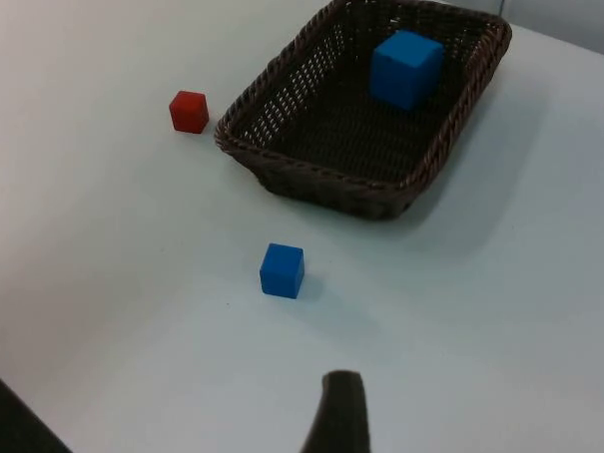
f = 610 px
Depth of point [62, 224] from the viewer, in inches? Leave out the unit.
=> 21.3
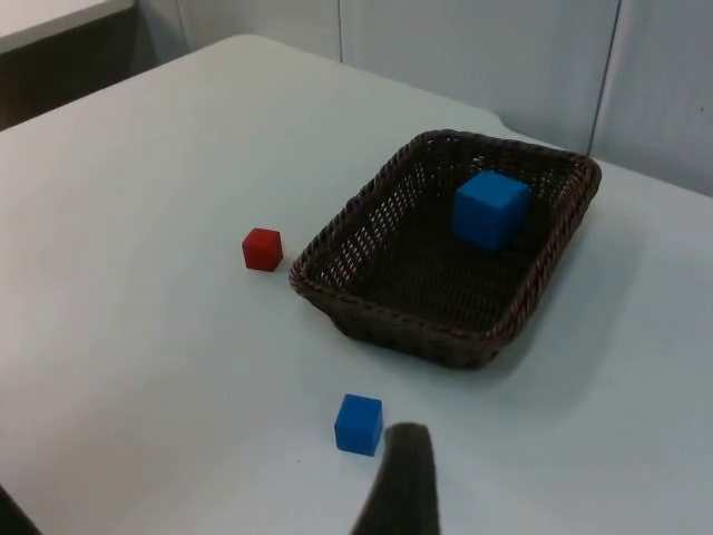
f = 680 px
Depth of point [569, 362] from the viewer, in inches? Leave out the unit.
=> 21.8
